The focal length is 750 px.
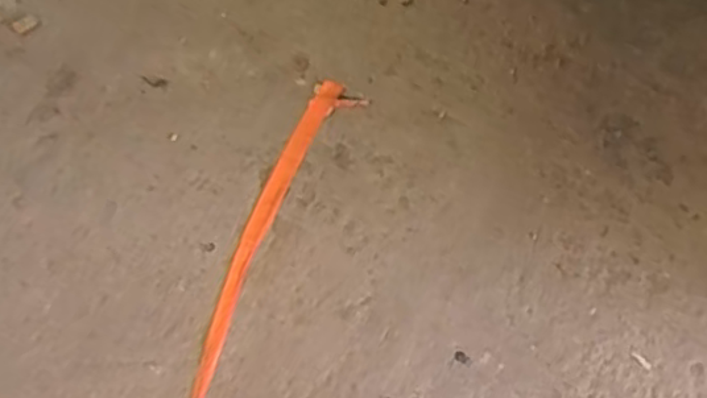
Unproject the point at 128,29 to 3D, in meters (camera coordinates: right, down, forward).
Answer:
(-0.209, -0.158, 0.716)

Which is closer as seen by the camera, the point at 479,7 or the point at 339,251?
the point at 339,251

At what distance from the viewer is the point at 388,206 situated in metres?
0.653

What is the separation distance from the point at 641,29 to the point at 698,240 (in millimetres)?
208

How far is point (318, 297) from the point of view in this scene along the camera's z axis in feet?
2.064

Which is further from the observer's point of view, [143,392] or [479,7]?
[479,7]

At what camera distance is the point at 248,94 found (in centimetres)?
68.6

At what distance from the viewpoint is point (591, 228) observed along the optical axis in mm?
643

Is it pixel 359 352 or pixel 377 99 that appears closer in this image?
pixel 359 352

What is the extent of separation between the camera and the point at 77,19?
0.719 meters

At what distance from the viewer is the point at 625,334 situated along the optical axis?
614 mm

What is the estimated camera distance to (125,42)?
711 millimetres

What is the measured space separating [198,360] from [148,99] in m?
0.242

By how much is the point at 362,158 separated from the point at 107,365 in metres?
0.273

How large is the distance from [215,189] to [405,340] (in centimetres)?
21.1

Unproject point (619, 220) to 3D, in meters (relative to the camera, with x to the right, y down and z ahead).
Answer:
(0.232, 0.019, 0.645)

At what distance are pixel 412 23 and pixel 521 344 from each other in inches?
12.57

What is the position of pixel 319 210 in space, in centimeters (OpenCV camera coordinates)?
(-2.9, 1.0, 65.5)

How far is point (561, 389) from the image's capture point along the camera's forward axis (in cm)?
60.1

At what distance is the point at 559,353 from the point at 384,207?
0.192 meters

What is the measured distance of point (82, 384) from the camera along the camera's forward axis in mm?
615
